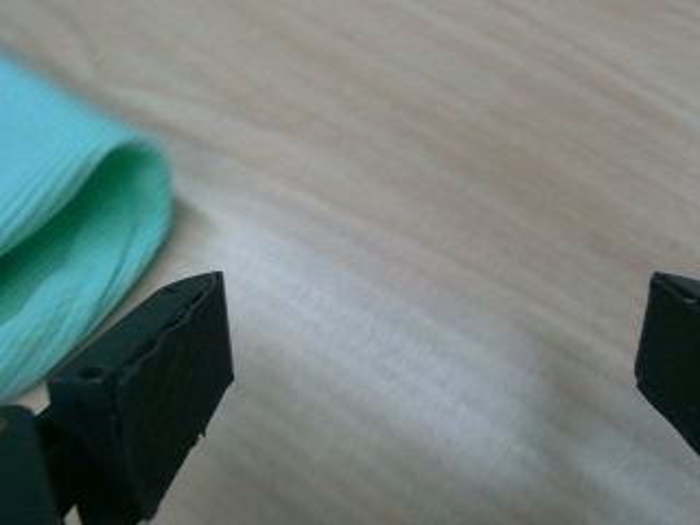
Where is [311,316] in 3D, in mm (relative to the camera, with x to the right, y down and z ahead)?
(-10, 14, 124)

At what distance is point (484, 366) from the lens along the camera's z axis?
11.6cm

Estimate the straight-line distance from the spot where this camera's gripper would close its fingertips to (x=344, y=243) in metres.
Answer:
0.031

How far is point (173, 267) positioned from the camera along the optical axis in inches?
5.21

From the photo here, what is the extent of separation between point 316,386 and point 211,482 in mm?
31

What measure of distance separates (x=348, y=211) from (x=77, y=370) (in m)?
0.085

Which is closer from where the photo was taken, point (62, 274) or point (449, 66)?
point (62, 274)

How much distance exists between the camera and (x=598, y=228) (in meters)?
0.127

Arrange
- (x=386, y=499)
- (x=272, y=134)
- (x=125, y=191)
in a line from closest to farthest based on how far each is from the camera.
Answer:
1. (x=386, y=499)
2. (x=125, y=191)
3. (x=272, y=134)

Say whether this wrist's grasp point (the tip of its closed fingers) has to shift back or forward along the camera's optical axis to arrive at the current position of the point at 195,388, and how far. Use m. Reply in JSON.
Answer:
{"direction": "back", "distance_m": 0.031}

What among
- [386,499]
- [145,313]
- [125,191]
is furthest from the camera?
[125,191]

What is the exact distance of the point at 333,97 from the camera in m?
0.151

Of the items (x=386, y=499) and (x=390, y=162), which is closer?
(x=386, y=499)

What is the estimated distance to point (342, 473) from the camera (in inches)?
4.29

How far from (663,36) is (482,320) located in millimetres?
123

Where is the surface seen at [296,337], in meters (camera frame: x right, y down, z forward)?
(-0.013, 0.019, 0.122)

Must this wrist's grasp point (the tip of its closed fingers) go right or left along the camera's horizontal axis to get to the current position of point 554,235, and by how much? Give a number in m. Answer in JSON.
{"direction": "right", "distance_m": 0.038}

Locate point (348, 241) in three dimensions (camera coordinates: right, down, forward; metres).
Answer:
(0.000, -0.006, 0.131)

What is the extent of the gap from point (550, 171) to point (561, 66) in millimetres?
42

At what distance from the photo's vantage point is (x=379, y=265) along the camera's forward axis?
12.8cm

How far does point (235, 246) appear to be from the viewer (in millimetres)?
133

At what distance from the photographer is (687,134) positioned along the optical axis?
137 millimetres

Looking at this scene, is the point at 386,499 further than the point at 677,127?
No

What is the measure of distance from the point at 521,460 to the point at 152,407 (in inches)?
3.22

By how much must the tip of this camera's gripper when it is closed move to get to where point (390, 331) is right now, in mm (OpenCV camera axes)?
(-9, 11, 10)

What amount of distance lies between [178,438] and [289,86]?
115mm

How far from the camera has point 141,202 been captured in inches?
5.04
